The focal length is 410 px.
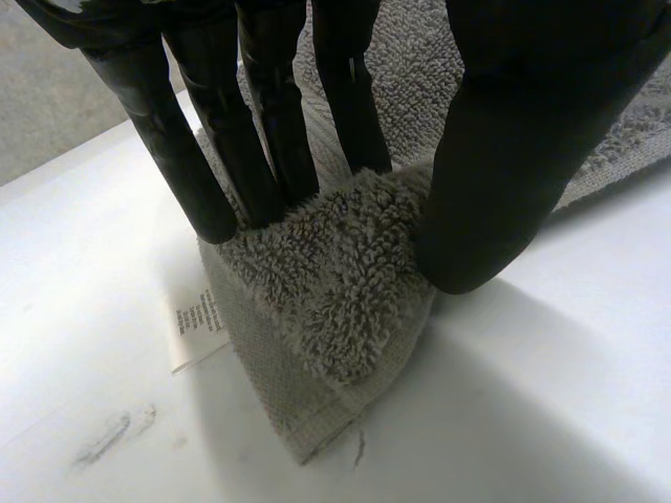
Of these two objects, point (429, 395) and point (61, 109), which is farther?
point (61, 109)

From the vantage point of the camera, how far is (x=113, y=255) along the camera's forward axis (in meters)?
0.34

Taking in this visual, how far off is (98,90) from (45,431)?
0.48 m

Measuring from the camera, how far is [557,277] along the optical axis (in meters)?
0.22

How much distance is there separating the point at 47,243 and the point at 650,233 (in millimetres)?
469

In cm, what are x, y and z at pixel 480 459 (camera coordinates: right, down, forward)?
(6.1, 8.7, 17.4)

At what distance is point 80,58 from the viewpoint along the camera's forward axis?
534 millimetres

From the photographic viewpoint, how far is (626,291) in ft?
0.68

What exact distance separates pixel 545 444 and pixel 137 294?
26.8 centimetres

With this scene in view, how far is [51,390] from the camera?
255 millimetres

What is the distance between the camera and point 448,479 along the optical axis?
0.17 m

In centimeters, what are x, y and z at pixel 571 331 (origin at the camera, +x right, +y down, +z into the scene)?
(11.5, 3.8, 20.0)

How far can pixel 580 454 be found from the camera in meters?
0.17

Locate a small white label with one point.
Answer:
(198, 329)

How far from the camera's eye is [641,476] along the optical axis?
0.16 meters

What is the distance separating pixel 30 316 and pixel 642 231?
41.8cm

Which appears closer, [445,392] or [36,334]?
[445,392]
